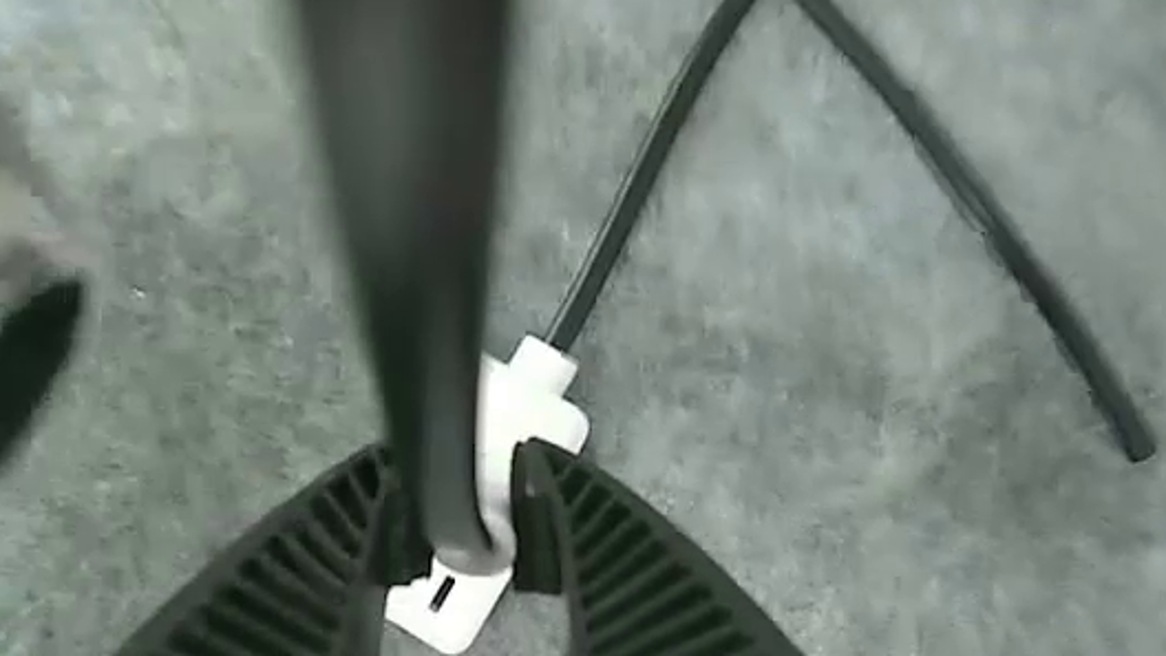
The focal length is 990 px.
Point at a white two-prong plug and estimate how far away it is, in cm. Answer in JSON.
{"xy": [444, 610], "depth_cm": 17.6}
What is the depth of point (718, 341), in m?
0.196
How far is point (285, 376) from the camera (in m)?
0.201
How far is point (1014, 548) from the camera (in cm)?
19.0
